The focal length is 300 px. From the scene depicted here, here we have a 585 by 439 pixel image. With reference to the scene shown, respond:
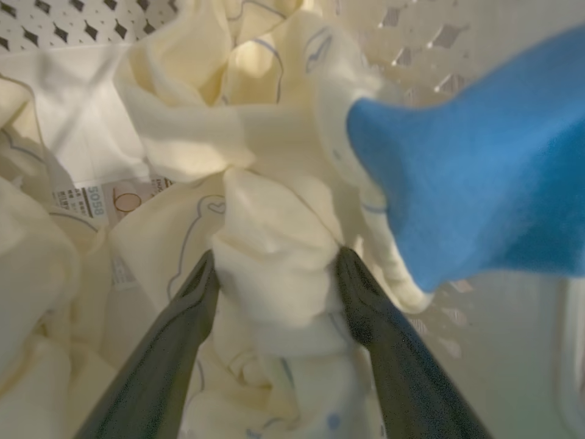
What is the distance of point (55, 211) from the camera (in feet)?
0.515

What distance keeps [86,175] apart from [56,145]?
0.072ft

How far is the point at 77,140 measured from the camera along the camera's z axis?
0.150 meters

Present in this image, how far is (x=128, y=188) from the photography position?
0.534 ft

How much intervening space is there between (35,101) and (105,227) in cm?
7.2

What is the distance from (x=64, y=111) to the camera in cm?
14.5

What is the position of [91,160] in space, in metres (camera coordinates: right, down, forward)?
(-0.108, -0.032, 0.155)

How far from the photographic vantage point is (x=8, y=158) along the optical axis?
174 mm

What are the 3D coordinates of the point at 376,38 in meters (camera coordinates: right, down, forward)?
(0.057, -0.122, 0.196)

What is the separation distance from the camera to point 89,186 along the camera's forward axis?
15.7cm

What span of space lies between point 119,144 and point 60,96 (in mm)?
35

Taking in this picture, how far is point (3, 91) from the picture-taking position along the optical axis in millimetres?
132

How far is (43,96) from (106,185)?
0.173 feet

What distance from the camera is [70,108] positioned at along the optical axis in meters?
0.145

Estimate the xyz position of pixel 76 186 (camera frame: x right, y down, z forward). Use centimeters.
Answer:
(-11.6, -1.7, 15.5)

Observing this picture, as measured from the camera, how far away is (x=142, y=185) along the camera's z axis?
164 mm
